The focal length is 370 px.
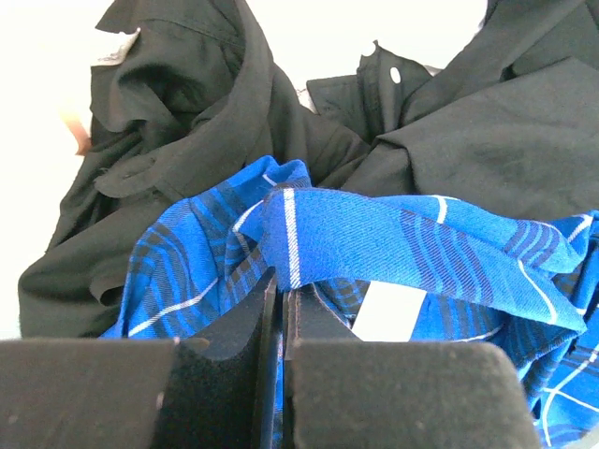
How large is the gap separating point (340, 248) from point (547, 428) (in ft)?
1.15

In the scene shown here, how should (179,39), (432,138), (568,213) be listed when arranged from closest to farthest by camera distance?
(179,39), (432,138), (568,213)

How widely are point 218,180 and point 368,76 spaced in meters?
0.16

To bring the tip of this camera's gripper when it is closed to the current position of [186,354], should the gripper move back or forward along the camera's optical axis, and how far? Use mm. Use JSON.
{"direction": "back", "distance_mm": 114}

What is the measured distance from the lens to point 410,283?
12.6 cm

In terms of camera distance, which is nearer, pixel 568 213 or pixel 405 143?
pixel 405 143

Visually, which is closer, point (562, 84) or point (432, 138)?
point (432, 138)

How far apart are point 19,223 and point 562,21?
16.26 inches

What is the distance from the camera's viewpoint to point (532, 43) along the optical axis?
25.4 cm

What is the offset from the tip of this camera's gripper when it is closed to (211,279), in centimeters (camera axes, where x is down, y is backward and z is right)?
(0.9, -5.1, -4.3)

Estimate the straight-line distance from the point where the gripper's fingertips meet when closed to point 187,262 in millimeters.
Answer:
73

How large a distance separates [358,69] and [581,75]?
0.514ft

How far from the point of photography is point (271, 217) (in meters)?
0.13

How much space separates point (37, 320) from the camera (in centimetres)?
22.6

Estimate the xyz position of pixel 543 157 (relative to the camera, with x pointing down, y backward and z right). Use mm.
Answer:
(-47, -239, 158)

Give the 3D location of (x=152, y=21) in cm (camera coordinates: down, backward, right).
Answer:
(-10.6, -18.4, -7.6)

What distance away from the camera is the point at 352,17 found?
295 millimetres

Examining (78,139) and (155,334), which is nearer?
(155,334)

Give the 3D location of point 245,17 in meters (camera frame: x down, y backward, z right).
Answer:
(-0.109, -0.186, -0.029)

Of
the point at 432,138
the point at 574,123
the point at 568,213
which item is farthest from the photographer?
the point at 568,213

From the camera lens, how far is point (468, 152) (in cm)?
21.7

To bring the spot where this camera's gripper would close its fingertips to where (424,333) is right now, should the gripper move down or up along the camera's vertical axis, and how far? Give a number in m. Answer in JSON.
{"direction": "down", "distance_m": 0.048}

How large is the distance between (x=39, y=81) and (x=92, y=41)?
0.04 meters

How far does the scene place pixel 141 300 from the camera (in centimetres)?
20.3

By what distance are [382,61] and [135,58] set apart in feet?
0.61

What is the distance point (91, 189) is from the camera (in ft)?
0.74

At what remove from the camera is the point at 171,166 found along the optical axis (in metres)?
0.18
